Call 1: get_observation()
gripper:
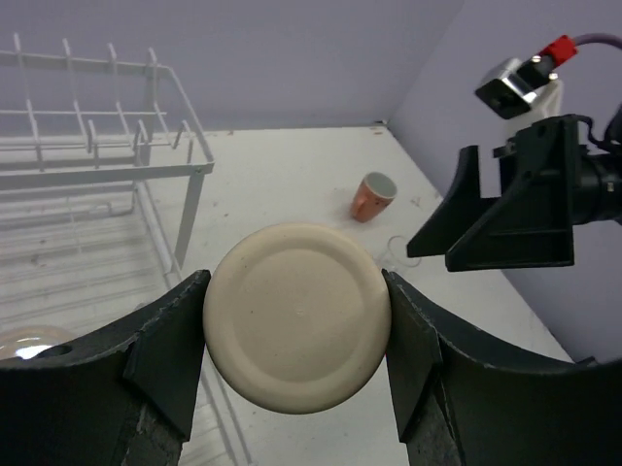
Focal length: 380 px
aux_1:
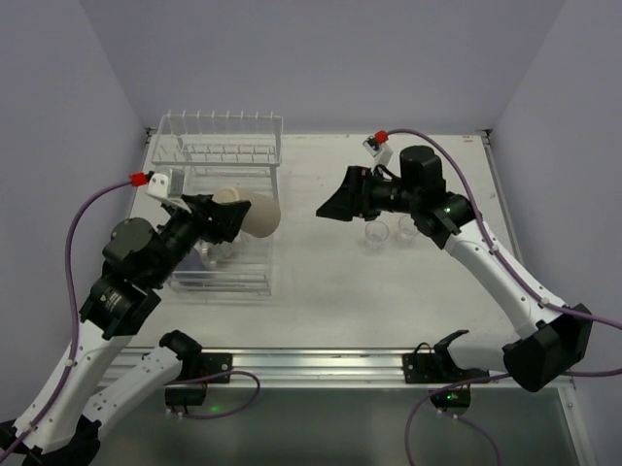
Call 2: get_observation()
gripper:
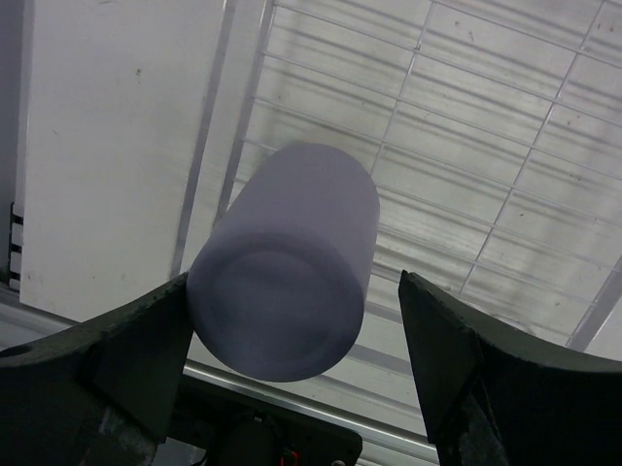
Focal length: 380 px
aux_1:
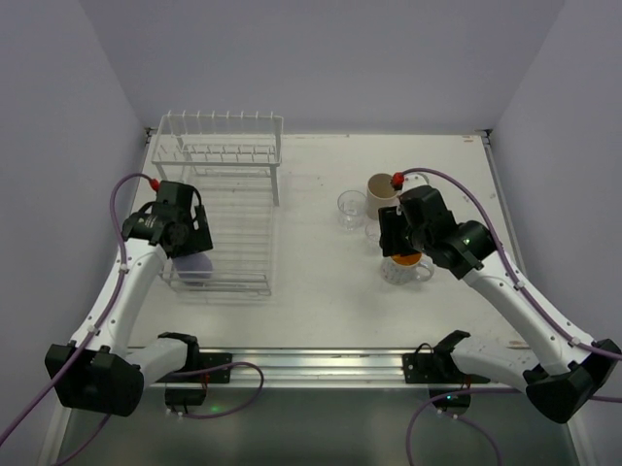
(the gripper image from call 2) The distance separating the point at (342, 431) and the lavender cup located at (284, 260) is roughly 291 mm.
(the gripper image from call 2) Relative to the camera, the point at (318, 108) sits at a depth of 270 mm.
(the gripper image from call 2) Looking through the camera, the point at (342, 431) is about 348 mm away.
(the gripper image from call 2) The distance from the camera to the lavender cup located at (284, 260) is 116 mm.
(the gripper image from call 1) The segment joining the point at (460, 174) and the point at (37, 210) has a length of 544 mm.
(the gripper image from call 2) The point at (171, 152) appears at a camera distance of 291 mm.
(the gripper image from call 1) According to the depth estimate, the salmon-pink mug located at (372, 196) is 670 mm from the camera.
